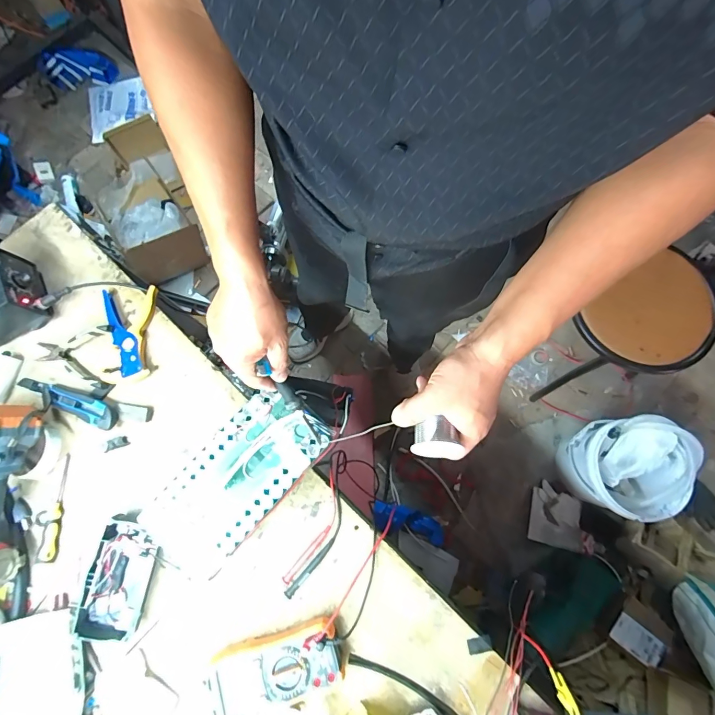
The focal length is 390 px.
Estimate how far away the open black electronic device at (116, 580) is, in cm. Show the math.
Opposite edges: (133, 522), (101, 640)
Actual size across the view ≈ 17.4 cm
Size in pixels = √((133 − 101)² + (640 − 522)²) = 122 px
Distance = focal length × actual size ÷ size in pixels = 390 × 17.4 ÷ 122 = 55.6 cm
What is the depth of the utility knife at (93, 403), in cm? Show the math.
Opposite edges: (17, 384), (150, 419)
Actual size across the view ≈ 22.2 cm
Size in pixels = √((150 − 17)² + (419 − 384)²) = 138 px
Distance = focal length × actual size ÷ size in pixels = 390 × 22.2 ÷ 138 = 62.7 cm
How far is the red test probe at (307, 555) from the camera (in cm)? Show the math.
Opposite edges: (332, 526), (283, 583)
Actual size across the view ≈ 11.1 cm
Size in pixels = √((332 − 283)² + (583 − 526)²) = 75 px
Distance = focal length × actual size ÷ size in pixels = 390 × 11.1 ÷ 75 = 57.7 cm
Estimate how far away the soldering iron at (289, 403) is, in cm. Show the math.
Opposite edges: (257, 362), (317, 435)
Actual size across the view ≈ 12.5 cm
Size in pixels = √((317 − 257)² + (435 − 362)²) = 94 px
Distance = focal length × actual size ÷ size in pixels = 390 × 12.5 ÷ 94 = 51.9 cm
